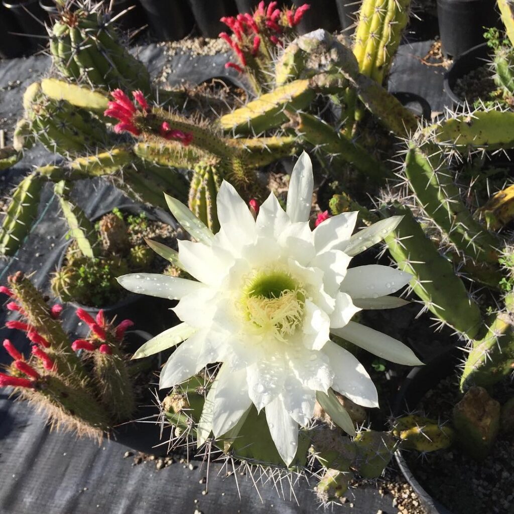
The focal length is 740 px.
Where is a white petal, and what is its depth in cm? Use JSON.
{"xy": [378, 344], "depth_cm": 39.8}
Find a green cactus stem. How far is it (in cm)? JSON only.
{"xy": [432, 275], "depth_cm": 49.3}
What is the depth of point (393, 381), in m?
0.59
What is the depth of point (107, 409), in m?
0.60
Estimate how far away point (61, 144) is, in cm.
70.6
